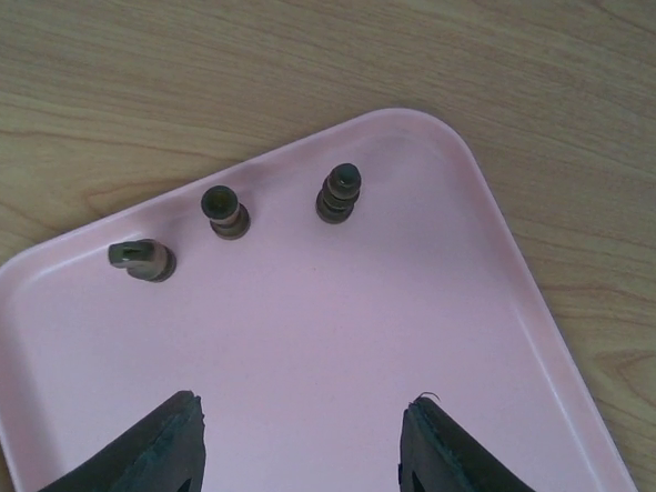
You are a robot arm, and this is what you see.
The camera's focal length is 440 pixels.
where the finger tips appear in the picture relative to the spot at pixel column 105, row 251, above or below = below
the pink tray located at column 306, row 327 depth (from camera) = 187mm
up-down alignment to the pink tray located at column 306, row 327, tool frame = down by 33mm
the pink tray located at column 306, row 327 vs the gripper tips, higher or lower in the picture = higher
